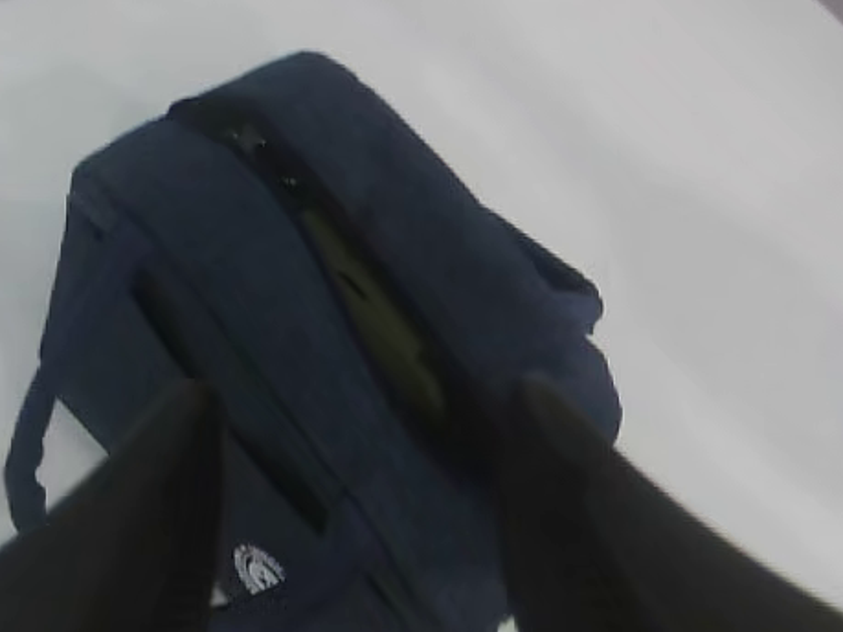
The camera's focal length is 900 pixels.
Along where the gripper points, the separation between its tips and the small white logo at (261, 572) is 17.1 centimeters.
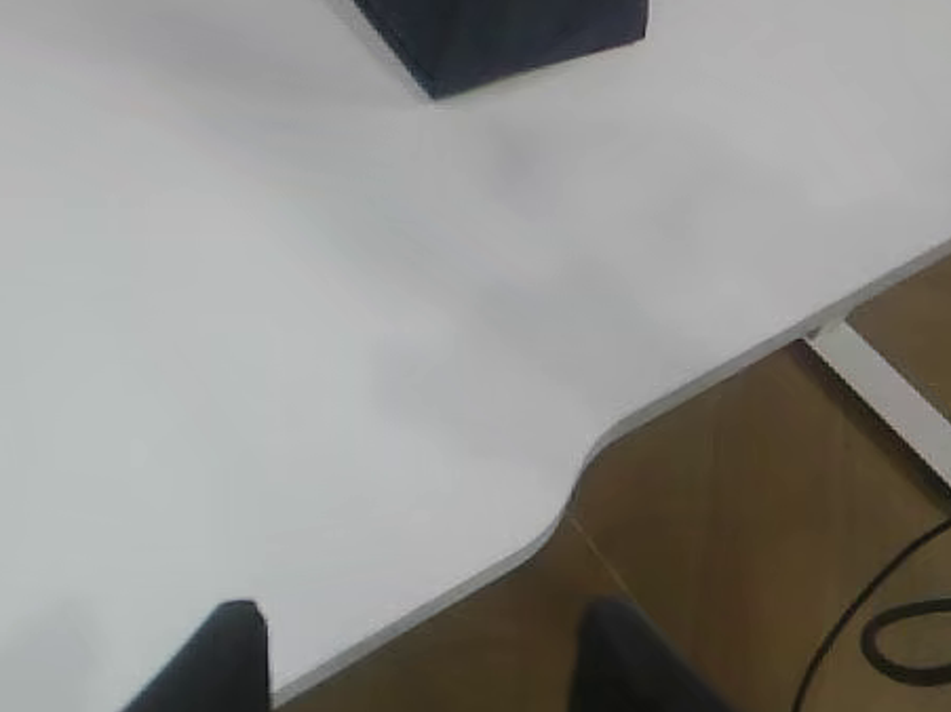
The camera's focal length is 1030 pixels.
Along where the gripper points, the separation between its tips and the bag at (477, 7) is 42.2 centimeters.
